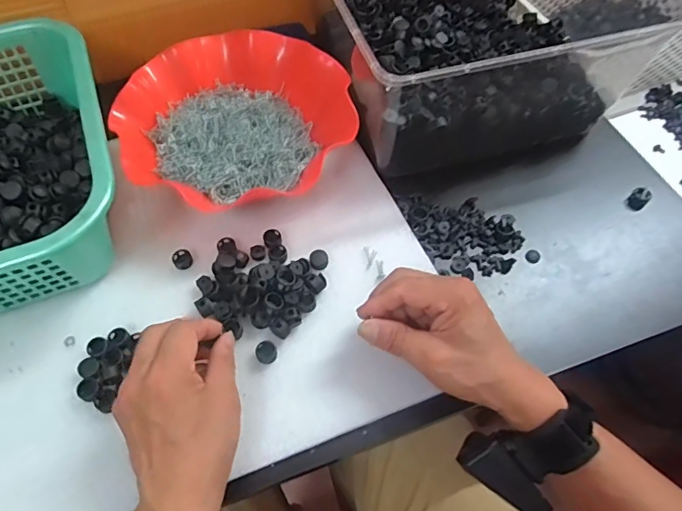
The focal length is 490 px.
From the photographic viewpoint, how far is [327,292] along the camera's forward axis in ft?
1.433

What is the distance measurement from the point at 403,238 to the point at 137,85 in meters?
0.306

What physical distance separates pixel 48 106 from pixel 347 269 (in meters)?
0.384

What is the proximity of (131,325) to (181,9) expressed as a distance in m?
0.393

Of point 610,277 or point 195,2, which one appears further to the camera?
point 195,2

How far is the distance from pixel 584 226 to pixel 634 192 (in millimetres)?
72

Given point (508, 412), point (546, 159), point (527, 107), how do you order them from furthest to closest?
point (546, 159) → point (527, 107) → point (508, 412)

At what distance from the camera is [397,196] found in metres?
0.503

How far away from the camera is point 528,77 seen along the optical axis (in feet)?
1.879

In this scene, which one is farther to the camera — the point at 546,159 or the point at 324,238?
the point at 546,159

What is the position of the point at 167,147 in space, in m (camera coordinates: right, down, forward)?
(-0.169, -0.105, 0.475)

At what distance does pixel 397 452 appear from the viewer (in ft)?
1.677

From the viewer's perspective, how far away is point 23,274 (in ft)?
1.214

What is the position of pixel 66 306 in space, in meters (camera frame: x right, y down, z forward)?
(-0.240, 0.045, 0.421)

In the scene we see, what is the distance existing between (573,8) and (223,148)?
63.7 cm

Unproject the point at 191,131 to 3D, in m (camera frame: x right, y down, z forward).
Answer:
(-0.152, -0.126, 0.495)

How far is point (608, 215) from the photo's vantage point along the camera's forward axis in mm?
513

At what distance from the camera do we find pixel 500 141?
0.535 meters

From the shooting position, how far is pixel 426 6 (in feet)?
2.003

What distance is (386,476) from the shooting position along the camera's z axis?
1.682 feet

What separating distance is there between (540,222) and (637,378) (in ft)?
1.621

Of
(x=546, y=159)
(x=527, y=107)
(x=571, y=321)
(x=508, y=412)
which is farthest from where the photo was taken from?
(x=546, y=159)

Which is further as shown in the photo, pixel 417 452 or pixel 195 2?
pixel 195 2
